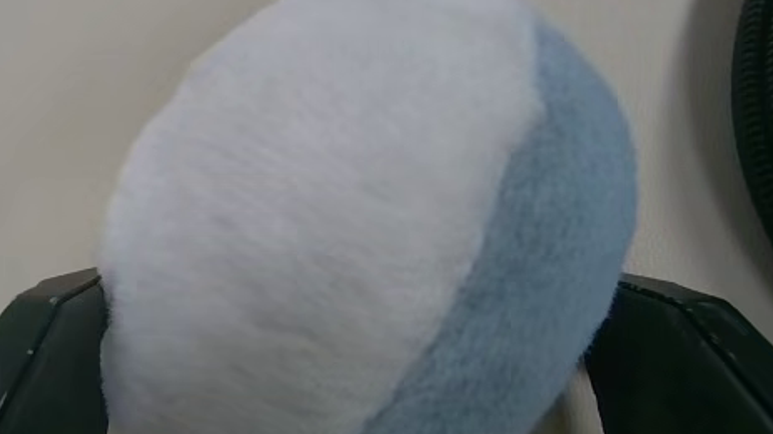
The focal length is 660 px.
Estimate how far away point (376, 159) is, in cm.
7.3
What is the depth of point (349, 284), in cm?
7.1
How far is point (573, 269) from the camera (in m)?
0.07
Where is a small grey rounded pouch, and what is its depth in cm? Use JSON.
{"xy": [331, 247], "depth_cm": 7.2}
